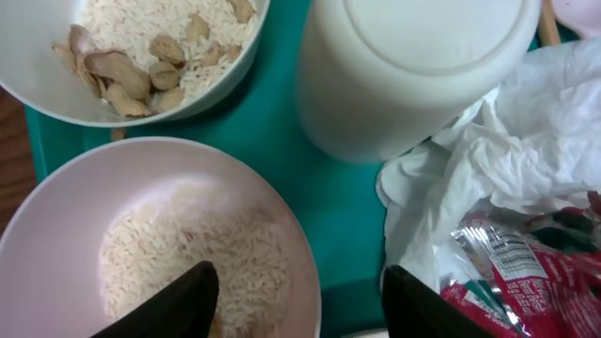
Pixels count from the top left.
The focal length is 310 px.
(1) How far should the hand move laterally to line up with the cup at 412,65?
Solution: right by 2.8 centimetres
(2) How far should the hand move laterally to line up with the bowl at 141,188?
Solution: left by 7.0 centimetres
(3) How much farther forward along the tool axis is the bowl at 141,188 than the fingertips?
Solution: 4.6 centimetres
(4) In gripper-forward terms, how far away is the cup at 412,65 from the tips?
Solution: 0.9 centimetres
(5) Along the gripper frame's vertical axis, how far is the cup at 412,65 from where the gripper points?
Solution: up by 6.2 centimetres
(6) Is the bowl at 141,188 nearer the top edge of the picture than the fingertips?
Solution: yes
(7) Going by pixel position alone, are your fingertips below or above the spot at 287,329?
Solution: above
